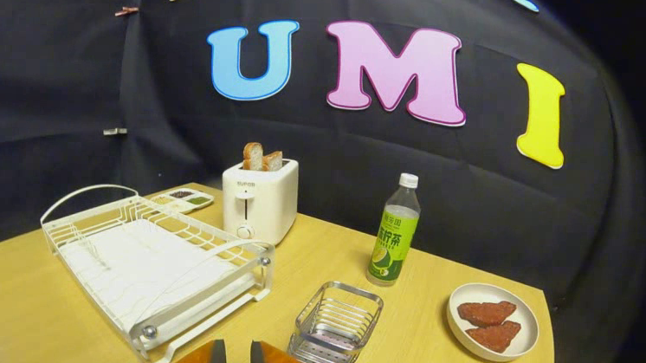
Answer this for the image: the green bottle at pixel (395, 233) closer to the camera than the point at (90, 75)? yes
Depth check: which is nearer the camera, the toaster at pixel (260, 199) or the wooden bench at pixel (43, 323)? the wooden bench
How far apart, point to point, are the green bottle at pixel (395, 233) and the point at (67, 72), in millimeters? 1158 mm
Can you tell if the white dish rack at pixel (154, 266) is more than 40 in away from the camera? no
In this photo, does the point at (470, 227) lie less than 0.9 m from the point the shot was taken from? yes
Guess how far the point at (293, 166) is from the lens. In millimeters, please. 632 mm
